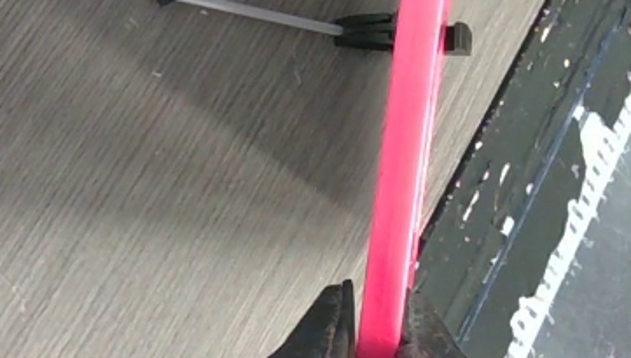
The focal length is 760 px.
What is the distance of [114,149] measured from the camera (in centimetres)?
31.5

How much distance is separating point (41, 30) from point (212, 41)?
7.1cm

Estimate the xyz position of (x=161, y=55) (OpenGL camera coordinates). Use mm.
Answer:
(-63, 51, -323)

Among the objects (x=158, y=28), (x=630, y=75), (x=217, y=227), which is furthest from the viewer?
(x=630, y=75)

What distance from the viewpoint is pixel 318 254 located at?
380mm

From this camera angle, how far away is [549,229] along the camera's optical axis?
19.13 inches

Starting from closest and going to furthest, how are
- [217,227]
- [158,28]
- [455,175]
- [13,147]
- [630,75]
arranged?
[13,147]
[158,28]
[217,227]
[455,175]
[630,75]

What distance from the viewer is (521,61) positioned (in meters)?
0.457

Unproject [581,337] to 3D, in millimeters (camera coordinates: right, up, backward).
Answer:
(190, -113, -520)

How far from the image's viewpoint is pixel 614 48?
50.8 centimetres

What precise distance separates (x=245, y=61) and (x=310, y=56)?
1.39 inches

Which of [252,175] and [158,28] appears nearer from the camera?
[158,28]

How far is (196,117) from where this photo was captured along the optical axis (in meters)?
0.334

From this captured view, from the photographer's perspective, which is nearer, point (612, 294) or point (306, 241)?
point (306, 241)

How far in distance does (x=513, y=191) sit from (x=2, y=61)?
0.979ft

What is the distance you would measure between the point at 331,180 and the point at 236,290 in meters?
0.072

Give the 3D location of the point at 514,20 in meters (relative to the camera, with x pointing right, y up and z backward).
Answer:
(0.120, 0.095, -0.449)

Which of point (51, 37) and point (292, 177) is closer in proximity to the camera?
point (51, 37)

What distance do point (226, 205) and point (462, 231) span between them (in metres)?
0.158

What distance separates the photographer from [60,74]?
0.983ft

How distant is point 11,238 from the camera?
29.5cm

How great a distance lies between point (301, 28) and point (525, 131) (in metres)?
0.177

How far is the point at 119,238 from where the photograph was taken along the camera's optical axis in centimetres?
31.9
